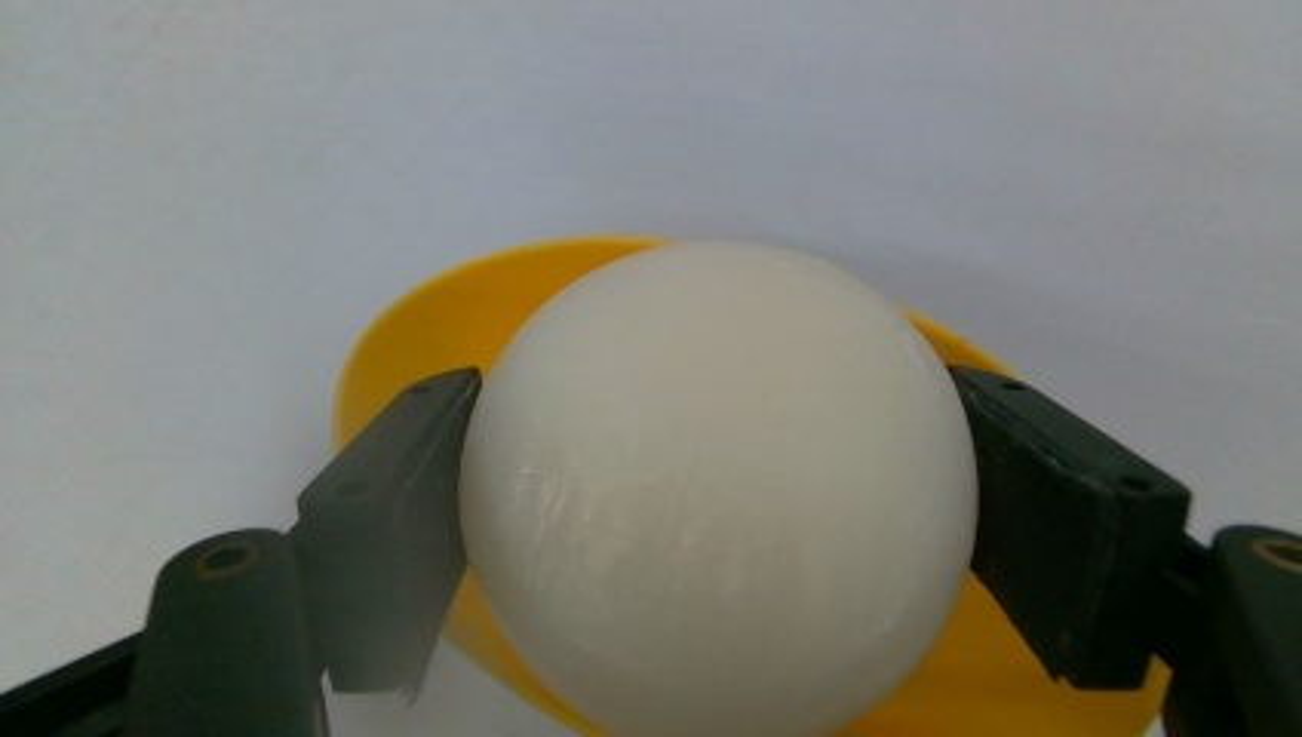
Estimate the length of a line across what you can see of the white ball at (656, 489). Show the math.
Physical span ~ 6.2 cm
Edge pixels: (462, 489), (974, 489)
Apparent span = 974 - 462 = 512 px
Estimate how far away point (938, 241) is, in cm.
16.9
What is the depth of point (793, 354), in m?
0.079
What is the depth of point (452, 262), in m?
0.187
